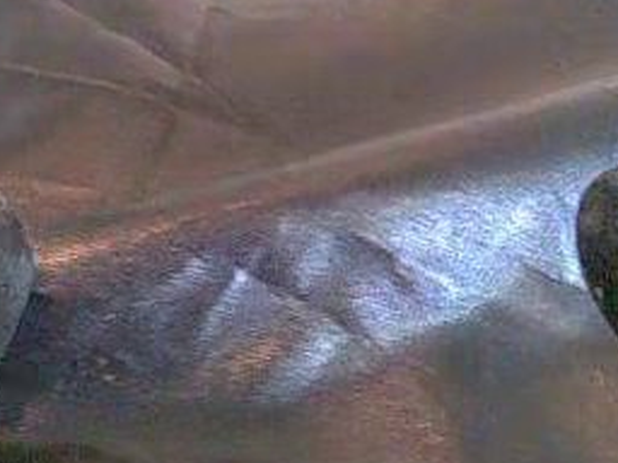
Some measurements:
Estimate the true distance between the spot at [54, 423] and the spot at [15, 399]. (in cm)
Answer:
Close to 0.5 centimeters.
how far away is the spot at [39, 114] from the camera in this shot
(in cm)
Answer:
That's 14.2 centimeters.
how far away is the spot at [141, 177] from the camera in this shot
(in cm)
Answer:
The camera is 13.6 centimeters from the spot at [141, 177].
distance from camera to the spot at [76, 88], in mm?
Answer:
149 millimeters or so.
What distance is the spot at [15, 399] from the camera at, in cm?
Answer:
Close to 11.0 centimeters.
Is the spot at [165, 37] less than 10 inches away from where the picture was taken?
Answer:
yes
